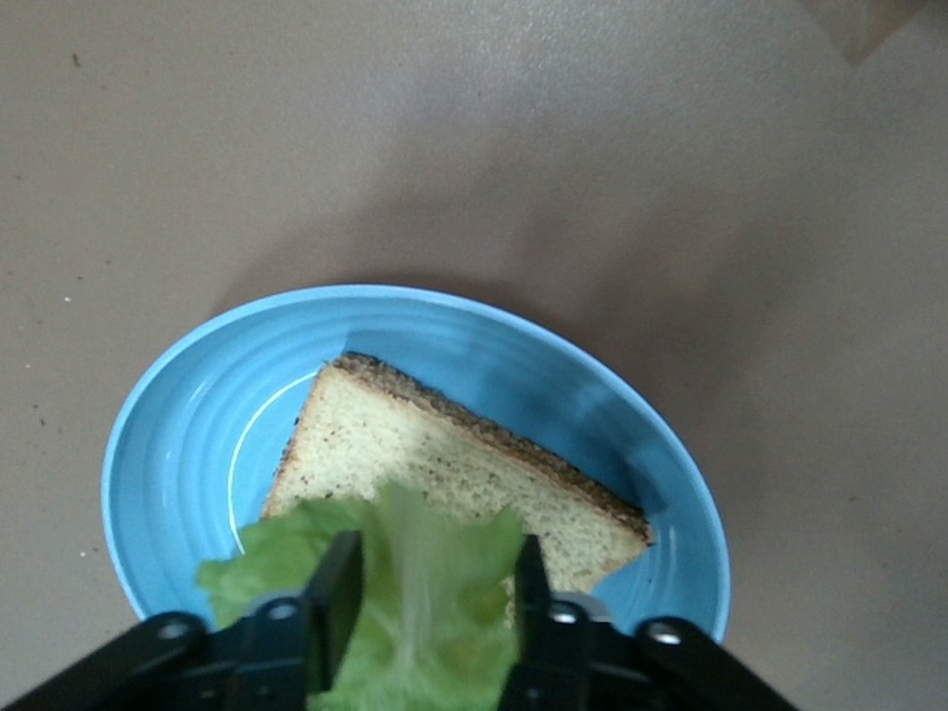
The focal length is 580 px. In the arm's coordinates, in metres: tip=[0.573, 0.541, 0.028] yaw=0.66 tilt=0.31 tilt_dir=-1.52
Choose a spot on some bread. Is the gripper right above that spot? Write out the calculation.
Bread: pixel (371, 425)
Going straight down, the gripper lands at: (439, 566)
Gap right in the image: about -0.024 m
Gap up in the image: about 0.034 m
Image right, in the arm's axes = (cos(yaw), sin(yaw)) = (cos(0.66), sin(0.66)) = (0.790, 0.613)
Image up, in the arm's axes = (-sin(yaw), cos(yaw)) = (-0.613, 0.790)
Move = gap right * image right + gap up * image up = -0.024 * (0.790, 0.613) + 0.034 * (-0.613, 0.790) = (-0.040, 0.012) m
New position = tip + move = (0.573, 0.541) + (-0.040, 0.012) = (0.533, 0.553) m
Distance to move = sqrt((-0.040)^2 + 0.012^2) = 0.042 m
Lined up (within 0.02 m)? 0.042 >= 0.02, so no
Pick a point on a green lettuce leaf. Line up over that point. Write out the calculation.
Green lettuce leaf: pixel (433, 645)
Going straight down, the gripper lands at: (439, 566)
Gap right in the image: about 0.001 m
Gap up in the image: about -0.016 m
Image right, in the arm's axes = (cos(yaw), sin(yaw)) = (cos(0.66), sin(0.66)) = (0.790, 0.613)
Image up, in the arm's axes = (-sin(yaw), cos(yaw)) = (-0.613, 0.790)
Move = gap right * image right + gap up * image up = 0.001 * (0.790, 0.613) + (-0.016) * (-0.613, 0.790) = (0.011, -0.012) m
New position = tip + move = (0.573, 0.541) + (0.011, -0.012) = (0.584, 0.529) m
Distance to move = sqrt(0.011^2 + (-0.012)^2) = 0.016 m
Lined up before the move (within 0.02 m)? 0.016 < 0.02, so yes
